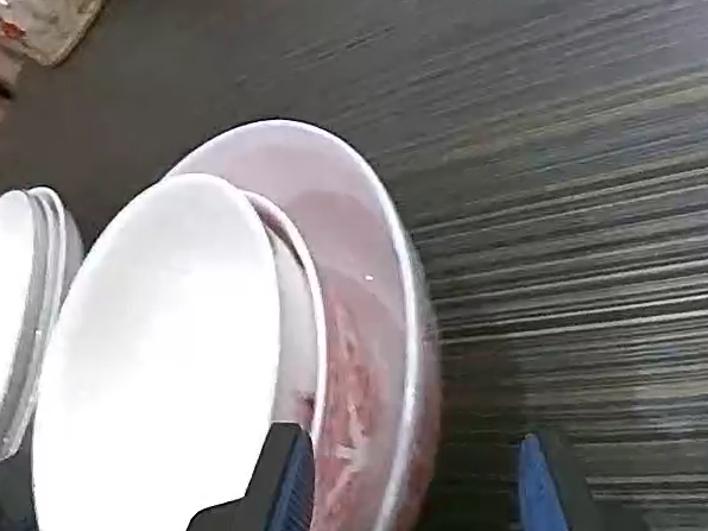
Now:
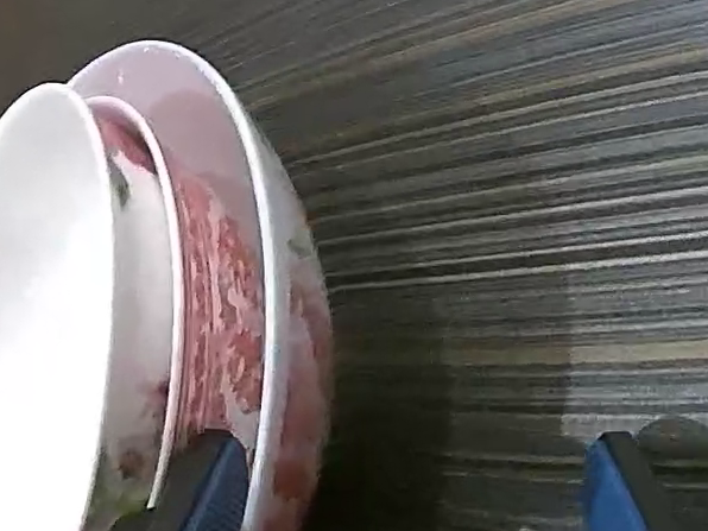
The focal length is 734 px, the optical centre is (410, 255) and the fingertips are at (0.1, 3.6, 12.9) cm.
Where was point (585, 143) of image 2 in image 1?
[638, 221]
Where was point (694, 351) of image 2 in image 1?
out of view
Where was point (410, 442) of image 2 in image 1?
[486, 472]
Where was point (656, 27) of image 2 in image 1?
[697, 127]
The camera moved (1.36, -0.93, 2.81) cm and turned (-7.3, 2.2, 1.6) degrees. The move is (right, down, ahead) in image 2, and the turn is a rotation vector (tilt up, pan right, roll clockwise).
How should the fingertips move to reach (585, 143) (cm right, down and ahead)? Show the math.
In image 1: (638, 221)
Lens distortion: too large to triangulate
Depth ≈ 14.6 cm
Right of the camera = (x − centre x) × depth ÷ focal length = (585 − 410) × 14.6 ÷ 734 = 3.5 cm
Down from the camera = (y − centre y) × depth ÷ focal length = (143 − 255) × 14.6 ÷ 734 = -2.2 cm
From the fingertips = (right, down, depth) − fingertips = (3.5, -2.2, 14.6) − (0.1, 3.6, 12.9) = (3.4, -5.8, 1.7) cm
Would the fingertips close on that exact spot? no
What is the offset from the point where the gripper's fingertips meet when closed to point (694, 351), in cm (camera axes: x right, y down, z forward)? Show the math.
In image 1: out of view, so can't triangulate
Depth ≈ 12.4 cm
Right of the camera ≈ 5.1 cm
Down from the camera ≈ 1.7 cm
From the fingertips = (right, down, depth) − fingertips = (5.1, 1.7, 12.4) − (0.1, 3.6, 12.9) = (5.0, -1.9, -0.5) cm
Would the fingertips close on that exact spot? no
